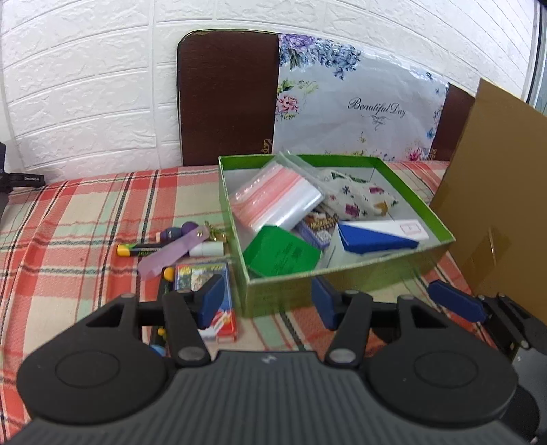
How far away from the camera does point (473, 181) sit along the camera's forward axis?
28.8 cm

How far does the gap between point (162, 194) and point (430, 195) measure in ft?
1.713

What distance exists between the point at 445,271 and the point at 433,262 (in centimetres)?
5.9

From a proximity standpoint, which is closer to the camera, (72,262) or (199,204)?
(72,262)

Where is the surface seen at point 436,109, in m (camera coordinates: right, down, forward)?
(0.446, -0.294, 0.512)

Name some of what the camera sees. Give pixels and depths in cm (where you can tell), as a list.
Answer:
- green box [345, 284]
- white brick wall [85, 86]: 31.2 cm
- green packet [282, 253]: 27.3 cm

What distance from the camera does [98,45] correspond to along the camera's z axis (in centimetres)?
27.4

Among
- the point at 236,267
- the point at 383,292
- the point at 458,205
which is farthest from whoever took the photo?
the point at 458,205

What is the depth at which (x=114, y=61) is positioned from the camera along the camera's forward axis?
30.5cm

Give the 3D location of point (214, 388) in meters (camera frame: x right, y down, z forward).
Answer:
(-0.012, 0.037, 0.047)

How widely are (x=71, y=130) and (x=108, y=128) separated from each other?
80mm

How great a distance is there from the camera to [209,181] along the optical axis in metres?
0.421

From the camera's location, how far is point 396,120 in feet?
1.667

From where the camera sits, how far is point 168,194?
386 mm

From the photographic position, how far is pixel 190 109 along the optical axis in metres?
0.395

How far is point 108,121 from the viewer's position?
0.370 metres

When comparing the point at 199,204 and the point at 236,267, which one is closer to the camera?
the point at 236,267

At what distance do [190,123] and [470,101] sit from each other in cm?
78.4
